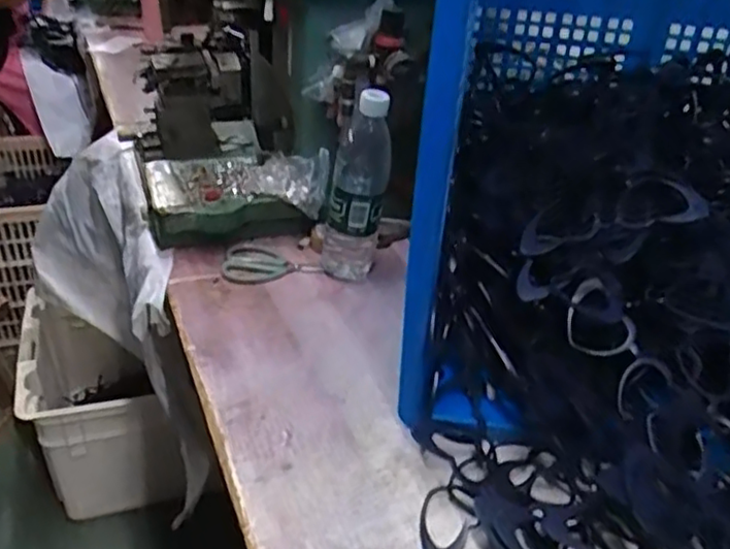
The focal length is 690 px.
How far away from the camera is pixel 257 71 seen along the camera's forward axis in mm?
1054

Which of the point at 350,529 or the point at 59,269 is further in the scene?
the point at 59,269

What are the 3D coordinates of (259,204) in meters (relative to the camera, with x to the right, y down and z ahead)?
(-0.135, -0.089, 0.884)

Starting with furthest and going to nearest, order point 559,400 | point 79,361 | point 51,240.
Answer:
1. point 79,361
2. point 51,240
3. point 559,400

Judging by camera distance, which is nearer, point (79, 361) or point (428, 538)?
point (428, 538)

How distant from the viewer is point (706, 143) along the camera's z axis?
706 mm

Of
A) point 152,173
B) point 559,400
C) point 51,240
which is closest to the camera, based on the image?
point 559,400

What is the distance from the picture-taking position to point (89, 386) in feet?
5.46

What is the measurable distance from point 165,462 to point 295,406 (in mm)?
809

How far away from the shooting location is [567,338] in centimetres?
60.4

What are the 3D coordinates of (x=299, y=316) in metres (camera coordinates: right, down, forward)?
(-0.076, 0.049, 0.805)

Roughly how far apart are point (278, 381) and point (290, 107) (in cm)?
42.9

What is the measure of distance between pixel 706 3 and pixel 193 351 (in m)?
0.70

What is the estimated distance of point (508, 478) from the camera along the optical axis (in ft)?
1.94

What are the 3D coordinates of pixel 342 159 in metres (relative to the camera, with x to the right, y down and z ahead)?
(-0.026, -0.134, 0.807)

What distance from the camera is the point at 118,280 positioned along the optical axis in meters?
1.27

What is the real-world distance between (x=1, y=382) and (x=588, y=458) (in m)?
1.09

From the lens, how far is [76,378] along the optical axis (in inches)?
64.31

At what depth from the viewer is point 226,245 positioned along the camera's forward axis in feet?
2.93

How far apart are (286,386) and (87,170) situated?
694 mm

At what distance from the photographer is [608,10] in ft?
2.68

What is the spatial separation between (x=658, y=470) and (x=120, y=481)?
111.6 centimetres

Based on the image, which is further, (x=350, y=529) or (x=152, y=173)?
(x=152, y=173)
